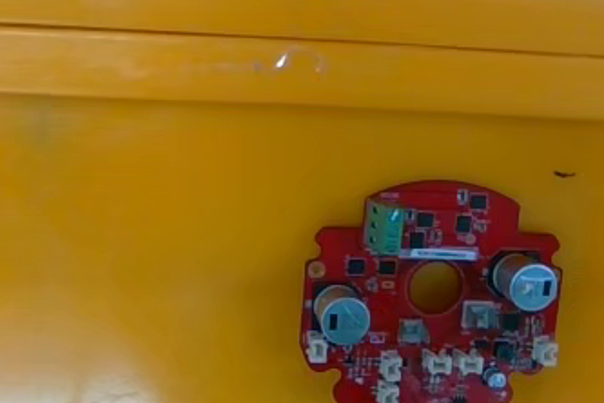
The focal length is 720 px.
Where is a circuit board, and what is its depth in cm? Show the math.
Pixel: (434, 302)
Opposite edges: (303, 306), (557, 306)
Size in pixels = 557 - 303 = 254 px
True size ~ 9.0 cm
Distance = focal length * true size / size in pixels = 720 * 9.0 / 254 = 25.5 cm
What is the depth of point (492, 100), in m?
0.17
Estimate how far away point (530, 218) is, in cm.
24.9
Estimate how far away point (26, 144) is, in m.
0.23
